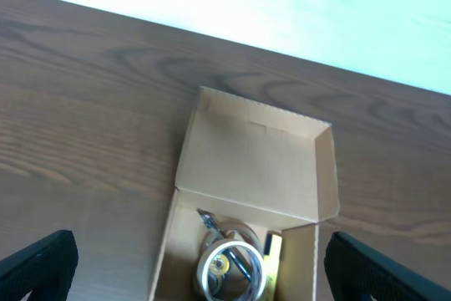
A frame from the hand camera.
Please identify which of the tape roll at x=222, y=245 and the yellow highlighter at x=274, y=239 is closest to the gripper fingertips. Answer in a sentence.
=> The tape roll — that one's closer.
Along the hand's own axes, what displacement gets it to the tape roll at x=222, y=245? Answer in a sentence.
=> Using the gripper's own axes, the move from the fingertips to the tape roll at x=222, y=245 is 3.0 cm right, 19.4 cm down and 19.3 cm forward.
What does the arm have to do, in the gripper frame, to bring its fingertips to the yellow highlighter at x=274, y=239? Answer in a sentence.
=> It's 11.5 cm right, 23.5 cm down and 24.5 cm forward in the gripper's frame.
